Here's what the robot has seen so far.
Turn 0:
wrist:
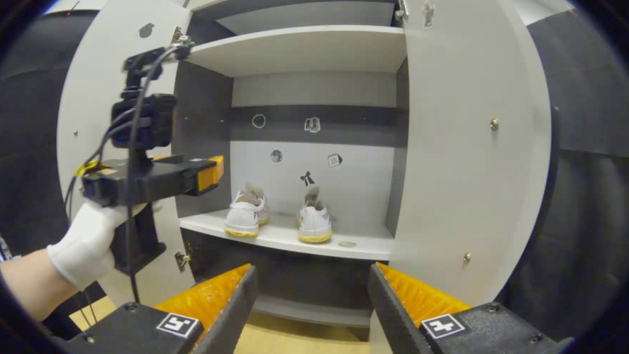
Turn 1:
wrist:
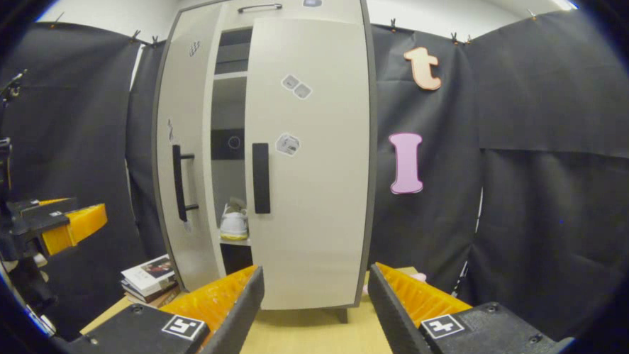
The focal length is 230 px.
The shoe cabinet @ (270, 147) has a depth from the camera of 0.437 m.
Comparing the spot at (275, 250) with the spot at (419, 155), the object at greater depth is the spot at (419, 155).
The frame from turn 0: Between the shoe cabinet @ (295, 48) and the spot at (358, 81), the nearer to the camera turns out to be the shoe cabinet @ (295, 48).
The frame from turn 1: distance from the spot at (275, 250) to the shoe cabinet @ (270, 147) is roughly 0.252 m
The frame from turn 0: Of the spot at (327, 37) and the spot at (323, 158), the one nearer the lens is the spot at (327, 37).
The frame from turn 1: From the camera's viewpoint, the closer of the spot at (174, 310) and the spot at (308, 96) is the spot at (174, 310).
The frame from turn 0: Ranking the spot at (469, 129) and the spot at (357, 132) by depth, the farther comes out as the spot at (357, 132).
